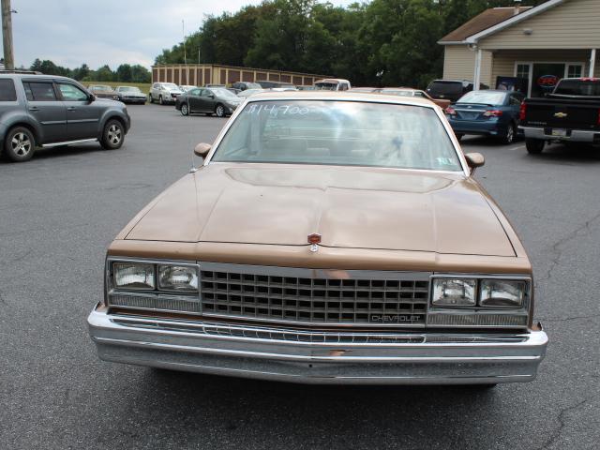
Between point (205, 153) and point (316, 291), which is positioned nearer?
point (316, 291)

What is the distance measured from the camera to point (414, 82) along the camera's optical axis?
47.3 m

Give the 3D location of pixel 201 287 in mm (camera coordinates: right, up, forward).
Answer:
(-444, -280, 2760)

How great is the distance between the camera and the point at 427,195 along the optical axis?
3.39 m

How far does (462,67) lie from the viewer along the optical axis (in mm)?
33601

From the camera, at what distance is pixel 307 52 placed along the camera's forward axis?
230 feet

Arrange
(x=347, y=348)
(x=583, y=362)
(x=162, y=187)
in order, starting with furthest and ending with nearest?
(x=162, y=187)
(x=583, y=362)
(x=347, y=348)

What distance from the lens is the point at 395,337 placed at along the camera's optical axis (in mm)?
2678

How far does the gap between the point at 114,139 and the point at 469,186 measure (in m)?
13.2

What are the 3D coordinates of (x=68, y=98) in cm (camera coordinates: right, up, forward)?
(-520, 284, 1389)

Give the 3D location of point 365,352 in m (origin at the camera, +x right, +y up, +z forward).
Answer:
(0.28, -0.55, 2.62)

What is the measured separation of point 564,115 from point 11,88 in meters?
12.2

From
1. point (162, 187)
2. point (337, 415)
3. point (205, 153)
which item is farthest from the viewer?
point (162, 187)

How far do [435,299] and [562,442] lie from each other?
1.02 m

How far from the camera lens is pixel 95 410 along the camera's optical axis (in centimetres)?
318

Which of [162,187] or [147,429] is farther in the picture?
[162,187]

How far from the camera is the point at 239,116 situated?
4.56 m

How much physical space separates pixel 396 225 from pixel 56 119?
12.3 metres

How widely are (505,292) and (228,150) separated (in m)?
2.31

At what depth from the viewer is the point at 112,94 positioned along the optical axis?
4123 centimetres

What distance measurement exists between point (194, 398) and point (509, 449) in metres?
1.63

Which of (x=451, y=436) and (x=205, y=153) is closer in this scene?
(x=451, y=436)

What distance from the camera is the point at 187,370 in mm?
2755
